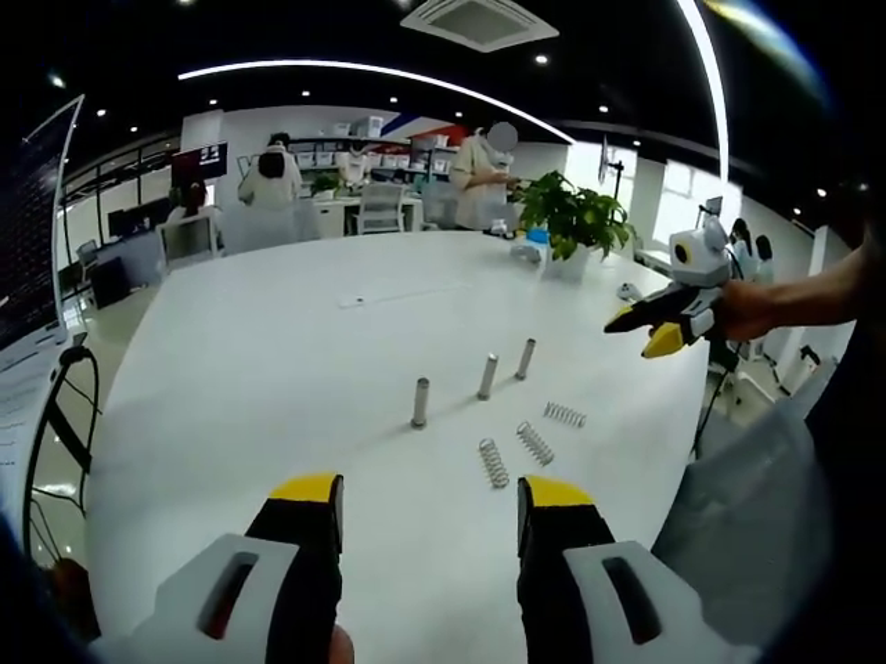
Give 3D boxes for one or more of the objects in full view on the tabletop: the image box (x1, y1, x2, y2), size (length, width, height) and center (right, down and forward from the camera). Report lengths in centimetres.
metal cylindrical pin: [411, 378, 429, 429], [1.2, 0.8, 5.9], [-2.2, 7.3, 28.0] cm

